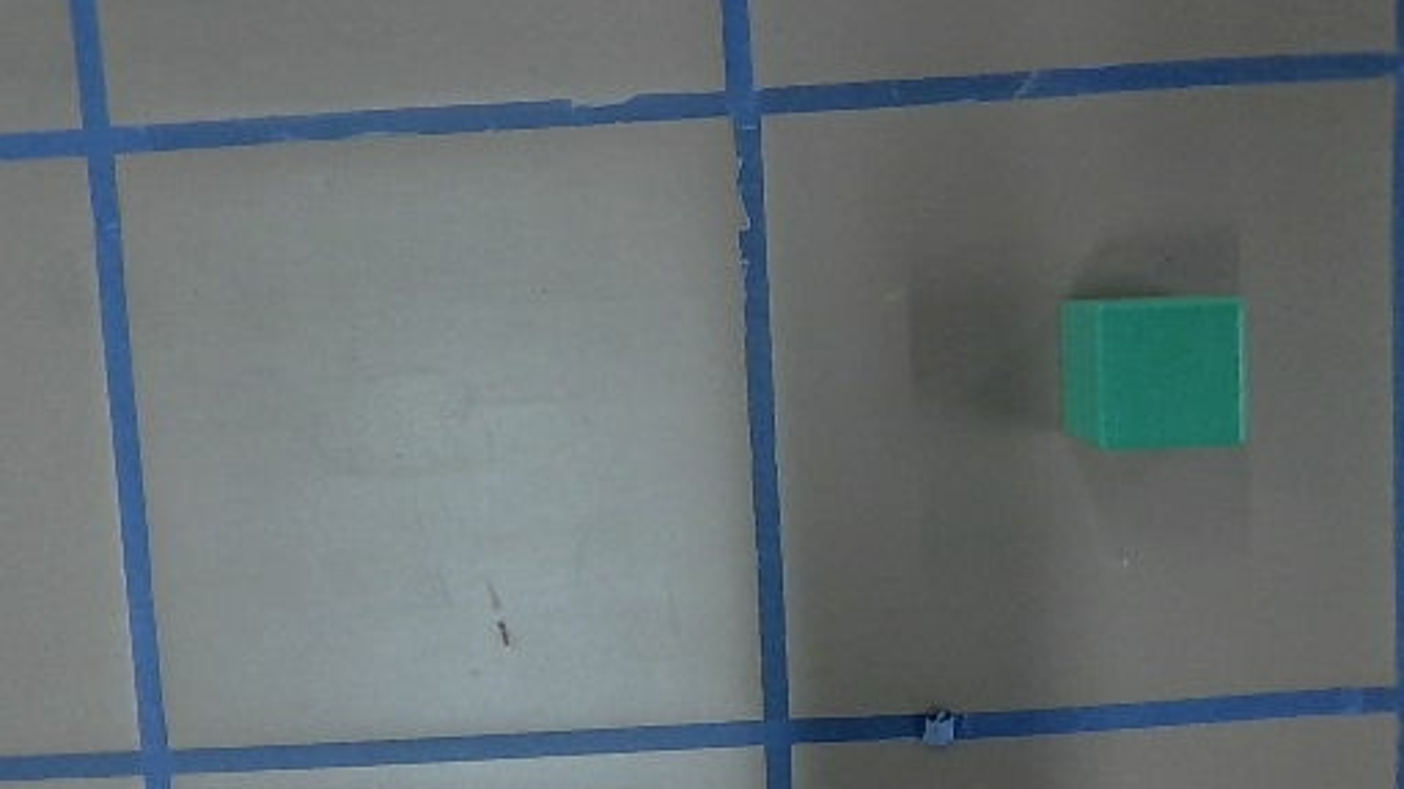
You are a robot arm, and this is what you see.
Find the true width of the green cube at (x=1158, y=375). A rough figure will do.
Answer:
Close to 6 cm.
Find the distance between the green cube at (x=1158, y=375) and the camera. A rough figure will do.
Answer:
42 cm from the camera.
